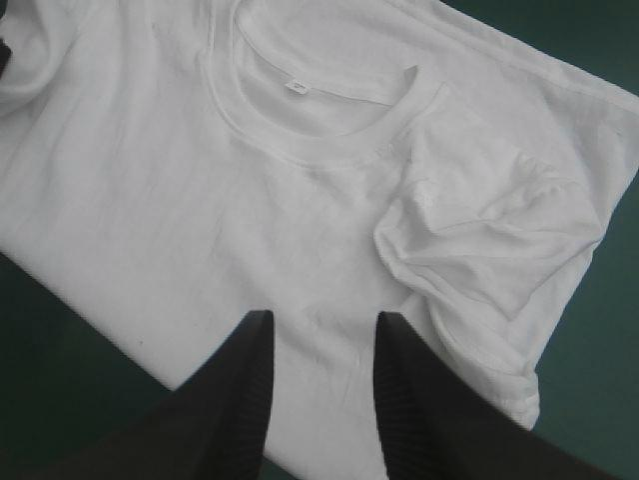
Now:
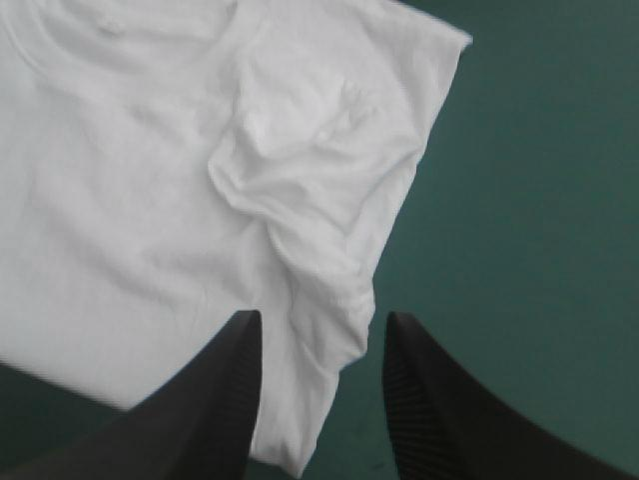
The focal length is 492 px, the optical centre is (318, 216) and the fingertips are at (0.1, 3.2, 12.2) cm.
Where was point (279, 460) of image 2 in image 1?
out of view
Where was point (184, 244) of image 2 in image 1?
[345, 307]
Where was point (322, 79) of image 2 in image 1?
[496, 150]
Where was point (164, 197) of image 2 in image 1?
[330, 257]
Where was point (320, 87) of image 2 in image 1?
[493, 159]
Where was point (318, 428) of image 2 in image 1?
out of view
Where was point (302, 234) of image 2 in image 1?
[465, 318]
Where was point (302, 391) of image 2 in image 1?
out of view
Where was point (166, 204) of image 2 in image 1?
[331, 264]
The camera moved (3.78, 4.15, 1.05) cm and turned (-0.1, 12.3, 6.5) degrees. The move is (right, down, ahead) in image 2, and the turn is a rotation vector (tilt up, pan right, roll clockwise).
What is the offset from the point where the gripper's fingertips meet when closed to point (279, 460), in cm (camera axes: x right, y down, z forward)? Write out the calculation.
Same point in image 1: out of view, so can't triangulate
Estimated depth ≈ 26.9 cm
Right of the camera = (x - centre x) · depth / focal length = (279 - 318) · 26.9 / 492 = -2.1 cm
Down from the camera = (y - centre y) · depth / focal length = (460 - 216) · 26.9 / 492 = 13.3 cm
Offset = (right, down, depth) - fingertips = (-2.1, 13.3, 26.9) - (0.1, 3.2, 12.2) = (-2.2, 10.1, 14.7) cm
If I closed now, would that point be between the fingertips? no
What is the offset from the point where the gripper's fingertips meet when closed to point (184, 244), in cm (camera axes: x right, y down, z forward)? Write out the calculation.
Same point in image 1: (345, 307)
Lens distortion: small
Corrected for the turn = (345, 307) rotated by (0.1, -12.3, -6.5) degrees = (249, 309)
Parallax in x = 249 - 184 = 65 px
Pixels from centre = 249 - 318 = -69 px
Depth = (focal length · move right - pixels from centre · move ahead) / parallax = (492 · 3.78 - (-69) · 1.05) / 65 = (1859.76 - (-72.45)) / 65 = 1932.21 / 65 = 29.7 cm
Right of the camera = (x - centre x) · depth / focal length = (184 - 318) · 29.7 / 492 = -8.1 cm
Down from the camera = (y - centre y) · depth / focal length = (244 - 216) · 29.7 / 492 = 1.7 cm
Offset = (right, down, depth) - fingertips = (-8.1, 1.7, 29.7) - (0.1, 3.2, 12.2) = (-8.2, -1.5, 17.5) cm
If I closed now, would that point be between the fingertips? no
